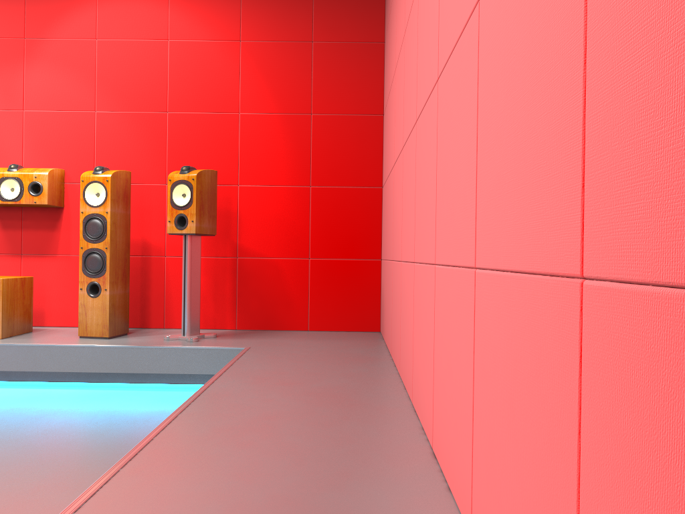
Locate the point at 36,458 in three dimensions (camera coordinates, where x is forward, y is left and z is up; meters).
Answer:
(2.21, 1.14, -0.75)

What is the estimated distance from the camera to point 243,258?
411 cm

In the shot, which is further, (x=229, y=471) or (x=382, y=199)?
(x=382, y=199)

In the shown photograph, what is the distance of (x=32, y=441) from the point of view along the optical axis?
241 cm

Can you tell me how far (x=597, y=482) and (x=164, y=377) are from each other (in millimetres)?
3271

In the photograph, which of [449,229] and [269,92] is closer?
[449,229]

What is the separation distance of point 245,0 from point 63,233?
2047 millimetres

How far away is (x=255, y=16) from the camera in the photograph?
410 centimetres

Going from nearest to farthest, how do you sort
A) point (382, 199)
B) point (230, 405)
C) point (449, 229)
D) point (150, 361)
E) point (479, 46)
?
point (479, 46)
point (449, 229)
point (230, 405)
point (150, 361)
point (382, 199)

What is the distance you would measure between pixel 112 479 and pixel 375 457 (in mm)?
638

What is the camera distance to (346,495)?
4.23 ft

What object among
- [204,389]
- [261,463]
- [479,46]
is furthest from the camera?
[204,389]

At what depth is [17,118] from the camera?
4.12m

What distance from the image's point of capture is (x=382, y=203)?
4.10m

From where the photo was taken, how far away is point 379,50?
4096 millimetres

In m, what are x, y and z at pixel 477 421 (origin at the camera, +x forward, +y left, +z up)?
(1.06, -0.24, -0.29)

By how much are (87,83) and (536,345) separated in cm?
414

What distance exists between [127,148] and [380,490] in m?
3.45

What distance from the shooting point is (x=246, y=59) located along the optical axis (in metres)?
4.10

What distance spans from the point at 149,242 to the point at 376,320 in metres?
1.67

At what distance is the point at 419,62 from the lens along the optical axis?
204cm

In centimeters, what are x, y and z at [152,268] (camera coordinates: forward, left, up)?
(411, 131, -8)
